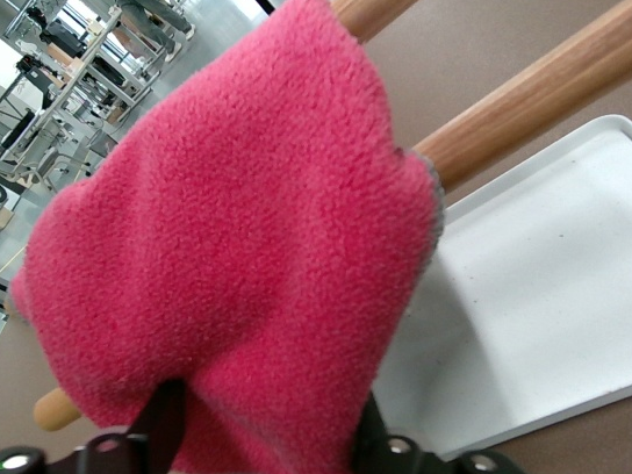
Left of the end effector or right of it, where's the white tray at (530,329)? I'd say right.
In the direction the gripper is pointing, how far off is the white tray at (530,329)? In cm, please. Roughly 1.0 cm.
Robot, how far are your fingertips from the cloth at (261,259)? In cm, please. Estimated at 7.1 cm.
